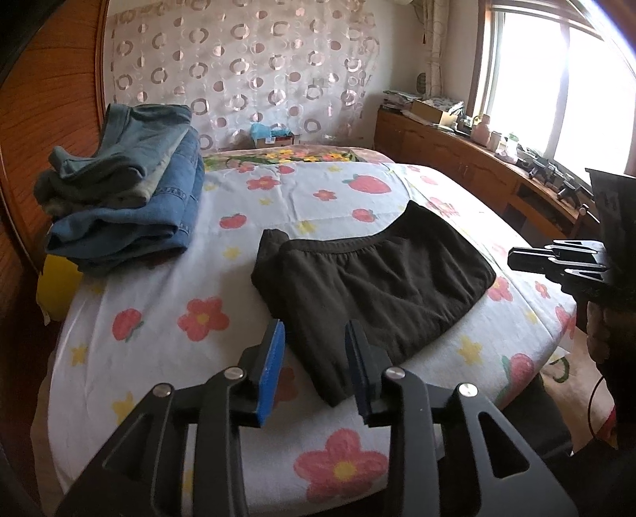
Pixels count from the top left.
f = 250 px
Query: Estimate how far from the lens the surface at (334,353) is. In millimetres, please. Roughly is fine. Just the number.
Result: 143
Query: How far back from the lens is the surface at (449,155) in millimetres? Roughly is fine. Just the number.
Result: 1368
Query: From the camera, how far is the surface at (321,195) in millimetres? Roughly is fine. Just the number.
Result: 353
